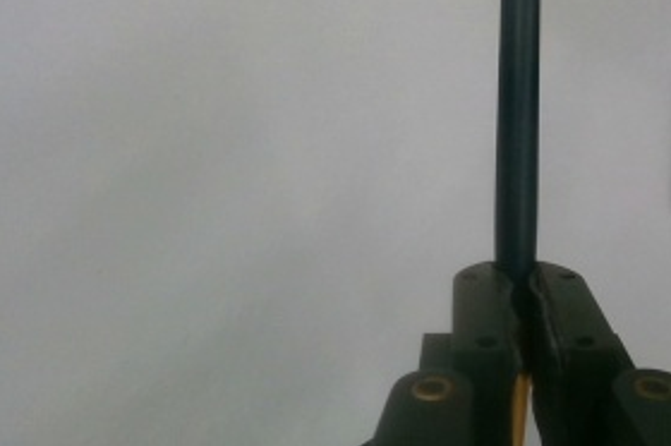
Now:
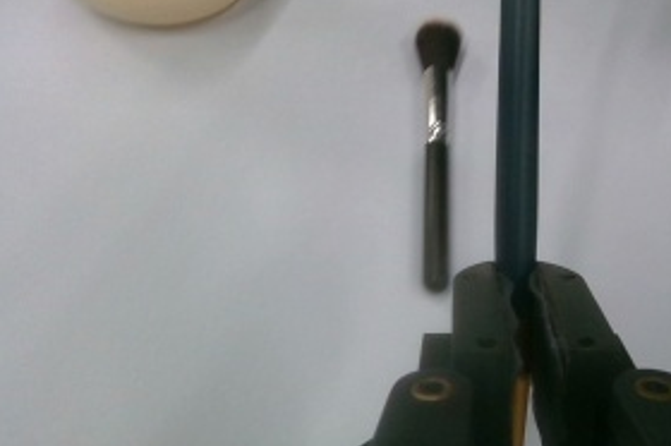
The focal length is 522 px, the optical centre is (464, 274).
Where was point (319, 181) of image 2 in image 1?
[580, 72]
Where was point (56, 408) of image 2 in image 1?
[283, 225]
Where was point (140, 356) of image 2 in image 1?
[379, 195]
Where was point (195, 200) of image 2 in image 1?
[451, 51]
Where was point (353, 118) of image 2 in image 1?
[617, 21]
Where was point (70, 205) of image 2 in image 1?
[319, 15]
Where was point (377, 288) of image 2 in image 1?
[631, 201]
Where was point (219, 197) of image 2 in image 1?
[476, 56]
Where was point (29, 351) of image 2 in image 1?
[261, 155]
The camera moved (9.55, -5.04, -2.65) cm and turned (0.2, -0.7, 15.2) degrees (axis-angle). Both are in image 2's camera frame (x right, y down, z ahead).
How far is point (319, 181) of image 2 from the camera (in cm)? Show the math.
Same point in image 1: (580, 72)
Lens distortion: small
Corrected for the turn = (580, 72) rotated by (-0.2, 0.7, -15.2) degrees = (530, 49)
Shift in x = 530 - 319 = 211 px
Pixels from centre = 530 - 464 = 66 px
Depth = (focal length * move right - pixels from centre * move ahead) / shift = (522 * 9.55 - 66 * (-2.65)) / 211 = (4985.1 - (-174.9)) / 211 = 5160 / 211 = 24.5 cm
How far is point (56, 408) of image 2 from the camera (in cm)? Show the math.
Same point in image 1: (283, 225)
Lens distortion: small
Corrected for the turn = (283, 225) rotated by (-0.2, 0.7, -15.2) degrees = (284, 275)
Shift in x = 284 - 56 = 228 px
Pixels from centre = 284 - 464 = -180 px
Depth = (focal length * move right - pixels from centre * move ahead) / shift = (522 * 9.55 - (-180) * (-2.65)) / 228 = (4985.1 - 477) / 228 = 4508.1 / 228 = 19.8 cm
